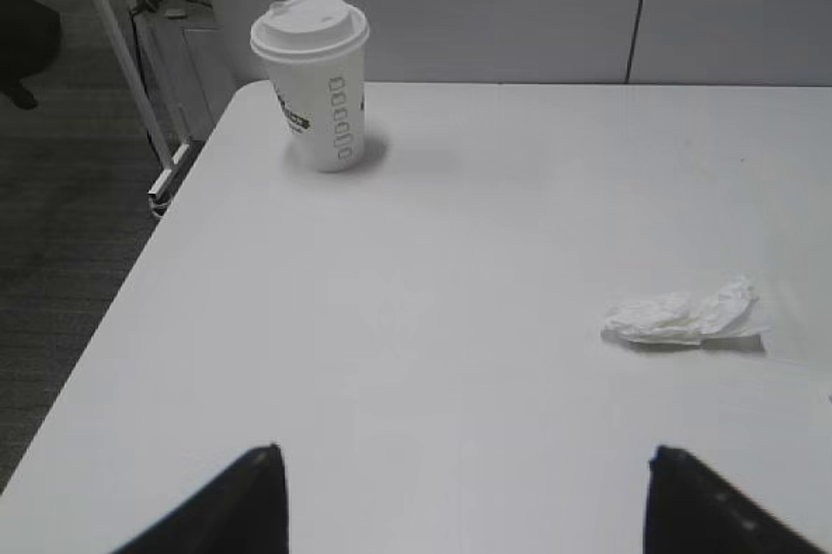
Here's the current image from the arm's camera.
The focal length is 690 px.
**How far must the end effector move forward until its tips are level with the tissue at column 681, row 319? Roughly is fine.**
31 centimeters

**Which way must you shift to be aligned with the tissue at column 681, row 319: left or right?**
right

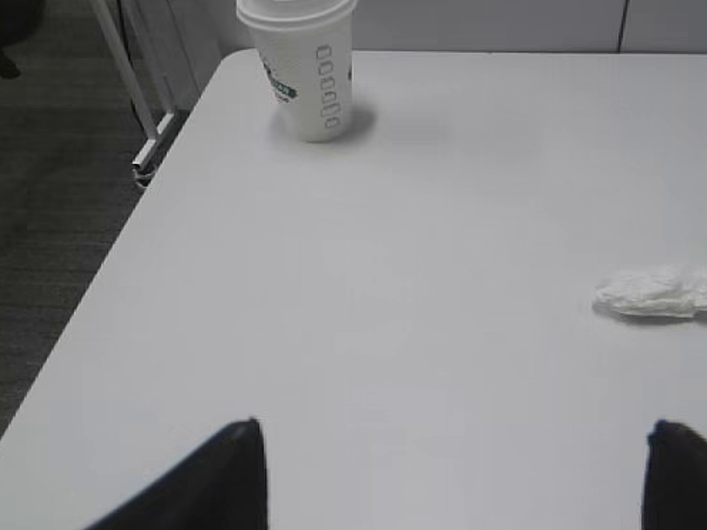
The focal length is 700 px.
**How far must the end effector move forward until its tips are level with the tissue at column 660, row 291? Roughly is fine.**
31 centimeters

**Which way must you shift to be aligned with the tissue at column 660, row 291: left or right?**
right

